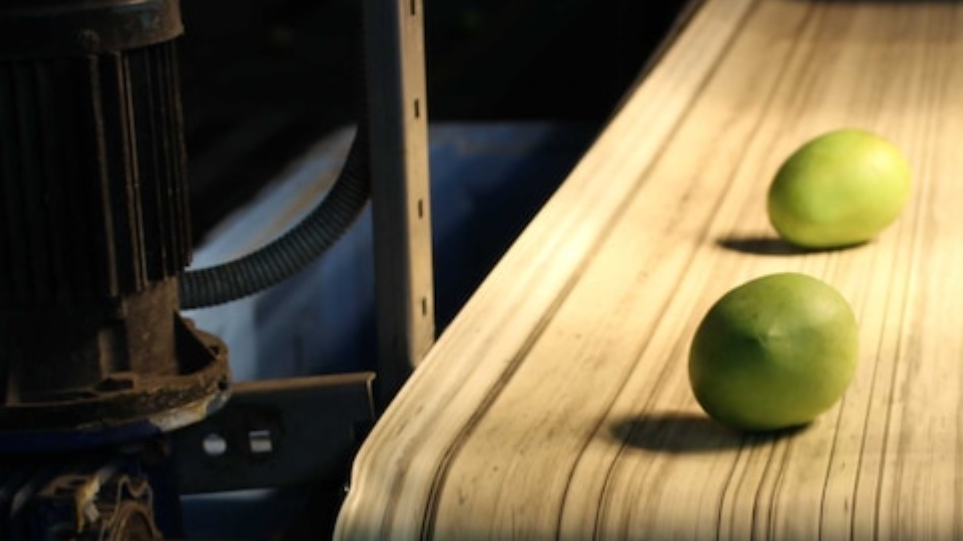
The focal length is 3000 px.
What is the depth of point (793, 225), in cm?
183.3
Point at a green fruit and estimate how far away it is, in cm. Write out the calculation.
Location: (773, 353)
Edge pixels: (695, 399), (849, 307)
Span in pixels = √((849 − 695)² + (399 − 307)²) = 179 px
True span ≈ 8.9 cm
Distance from the camera = focal length × true span / span in pixels = 3000 × 8.9 / 179 = 149.2 cm
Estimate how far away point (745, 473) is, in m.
1.448
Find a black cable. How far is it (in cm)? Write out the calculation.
Location: (295, 237)
Edge pixels: (209, 307), (369, 141)
Span in pixels = √((369 − 209)² + (307 − 141)²) = 231 px
True span ≈ 12.8 cm
Distance from the camera = focal length × true span / span in pixels = 3000 × 12.8 / 231 = 166.2 cm
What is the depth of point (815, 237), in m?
1.827
